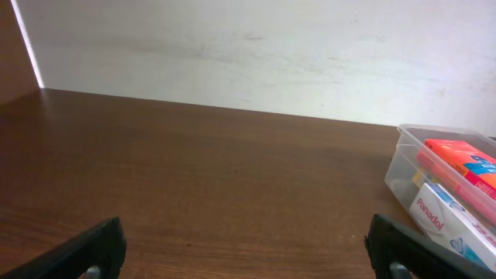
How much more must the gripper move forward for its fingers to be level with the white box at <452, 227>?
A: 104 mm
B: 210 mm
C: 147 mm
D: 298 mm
C
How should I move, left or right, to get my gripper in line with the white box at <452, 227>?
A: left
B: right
B
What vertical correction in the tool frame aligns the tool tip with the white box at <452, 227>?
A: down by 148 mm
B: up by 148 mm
A
